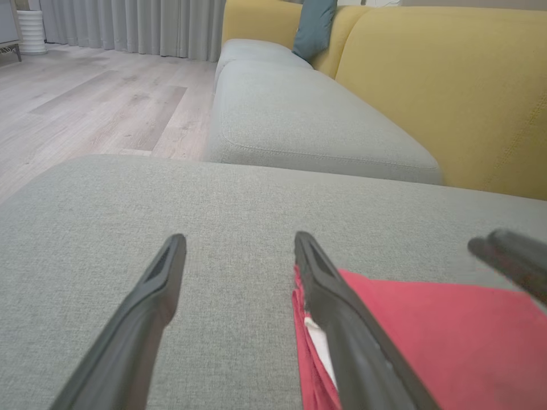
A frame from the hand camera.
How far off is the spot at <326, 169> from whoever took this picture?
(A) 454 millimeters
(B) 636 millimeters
(B) 636 millimeters

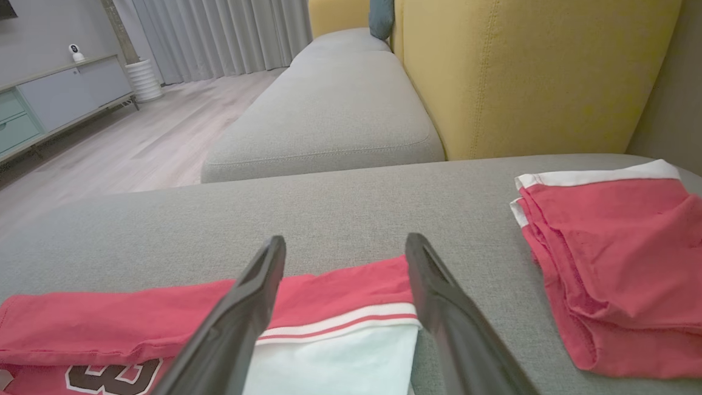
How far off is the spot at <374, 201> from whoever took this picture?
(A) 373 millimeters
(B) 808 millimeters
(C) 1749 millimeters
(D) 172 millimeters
(A) 373 millimeters

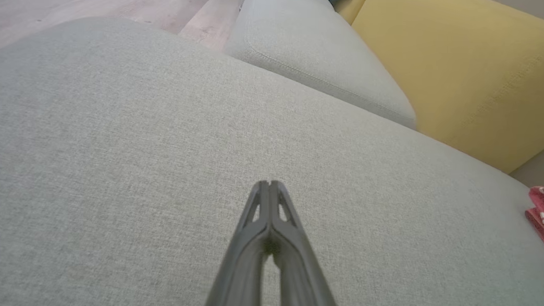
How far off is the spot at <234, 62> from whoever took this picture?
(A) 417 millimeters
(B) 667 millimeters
(A) 417 millimeters

